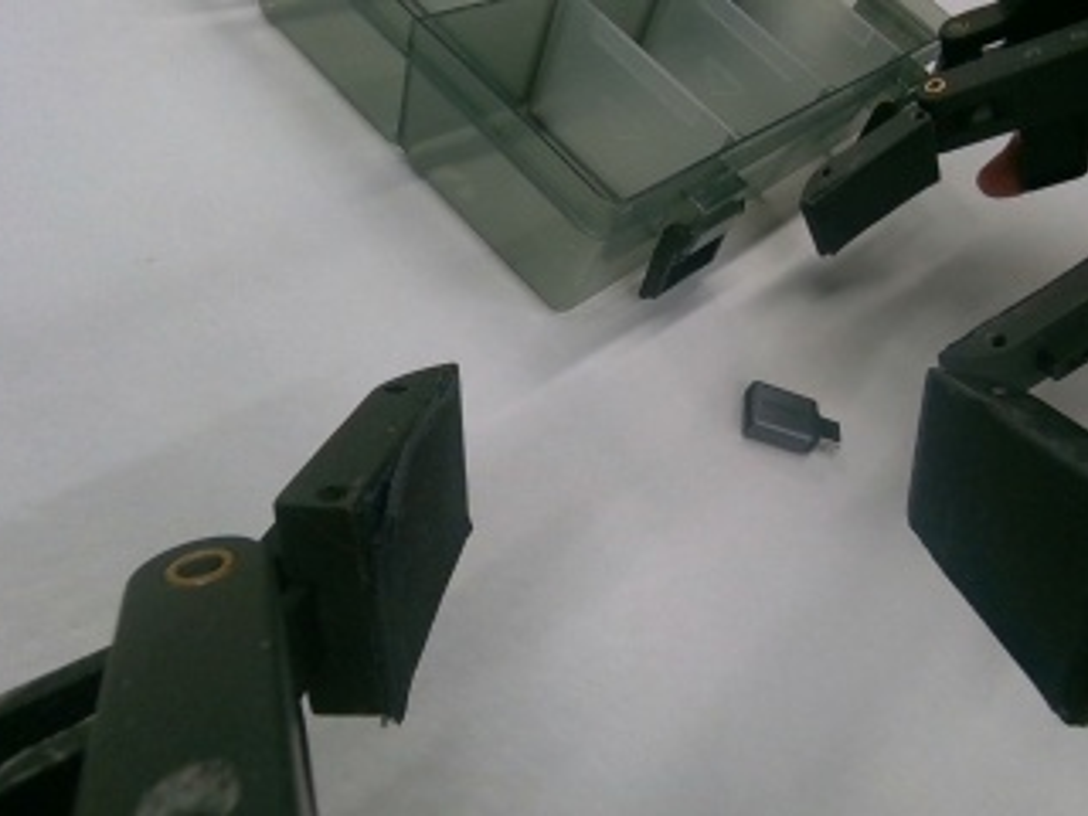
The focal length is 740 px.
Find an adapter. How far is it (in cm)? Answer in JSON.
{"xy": [787, 419], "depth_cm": 18.8}
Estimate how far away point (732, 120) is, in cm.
23.2
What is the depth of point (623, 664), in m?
0.150
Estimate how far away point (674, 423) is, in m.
0.185
